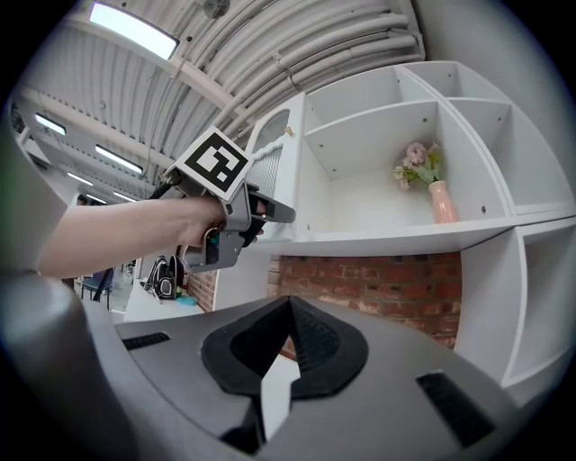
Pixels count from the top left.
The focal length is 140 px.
Q: does the door at (x=275, y=153) sit further than 76 cm away from the lens
Write 1 for yes and 0 for no.
A: 0
Q: does the spot at pixel (x=264, y=150) sit further than 20 cm away from the lens
Write 1 for yes and 0 for no.
A: 1
Q: does the spot at pixel (x=369, y=304) sit further than 20 cm away from the lens
Write 1 for yes and 0 for no.
A: 1
